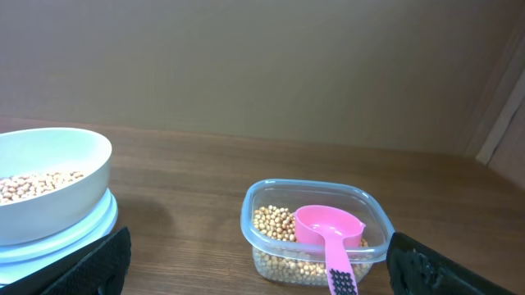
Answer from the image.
1. What's the lateral misalignment of the white bowl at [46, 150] relative to the jaws? [centimeters] No need to be exact.
Laterally, the white bowl lies away from the gripper tips by 28 cm left.
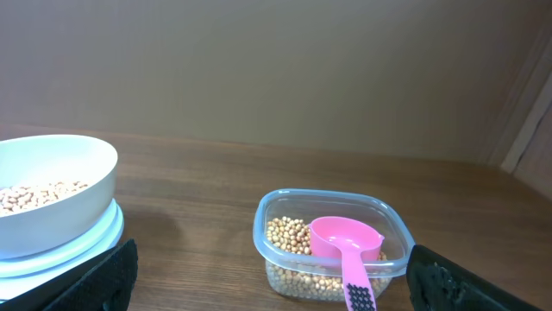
2. What's the lateral misalignment of the pink plastic scoop relative to the jaws? [centimeters] No need to be exact.
Laterally, the pink plastic scoop lies away from the gripper tips by 8 cm right.
